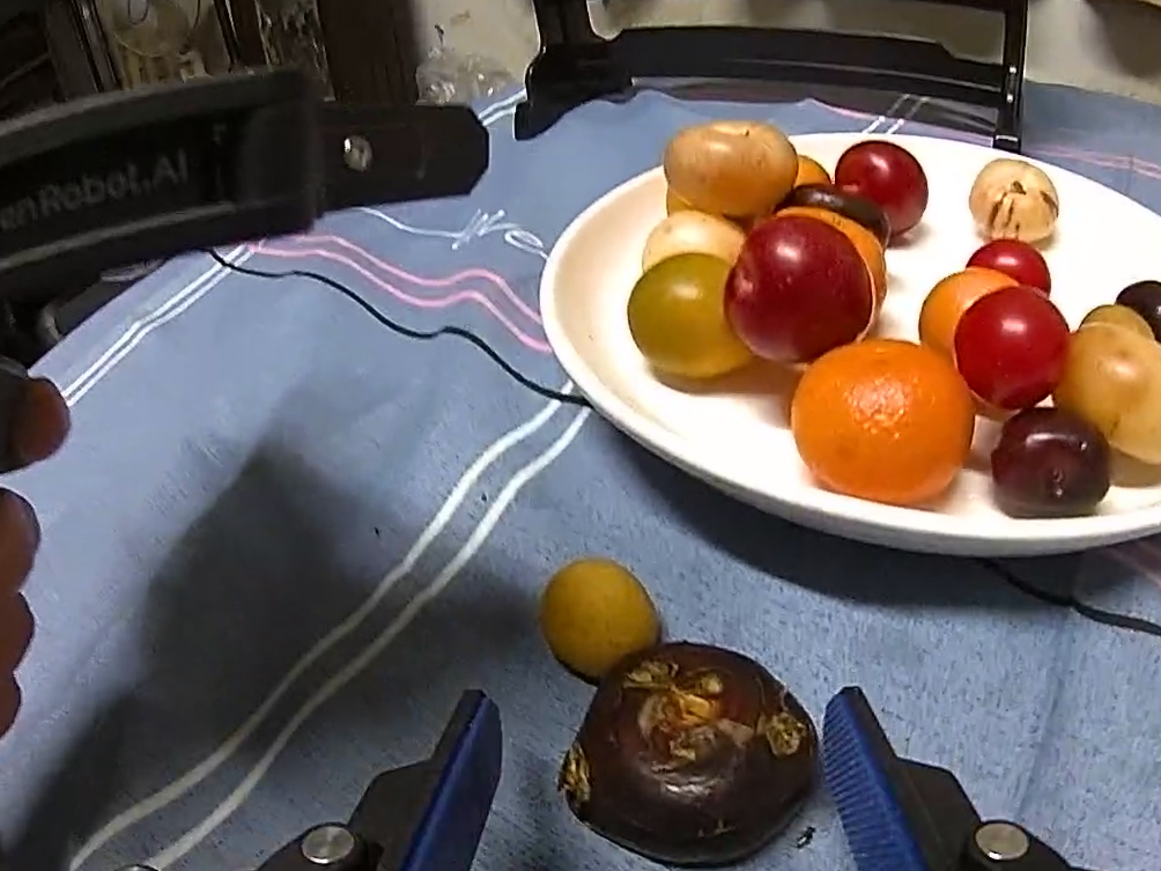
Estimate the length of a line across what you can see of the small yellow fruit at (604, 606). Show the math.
True size ~ 2.5 cm
Opposite edges: (547, 644), (641, 583)
Apparent size = sqrt((641 - 547)**2 + (644 - 583)**2) = 112 px
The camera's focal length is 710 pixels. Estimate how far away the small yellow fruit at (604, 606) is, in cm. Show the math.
Distance = focal length * true size / apparent size = 710 * 2.5 / 112 = 15.8 cm
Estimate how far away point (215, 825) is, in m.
0.138
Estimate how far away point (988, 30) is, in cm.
77.9
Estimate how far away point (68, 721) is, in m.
0.156
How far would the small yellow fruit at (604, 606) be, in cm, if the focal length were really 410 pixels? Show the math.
Distance = focal length * true size / apparent size = 410 * 2.5 / 112 = 9.2 cm
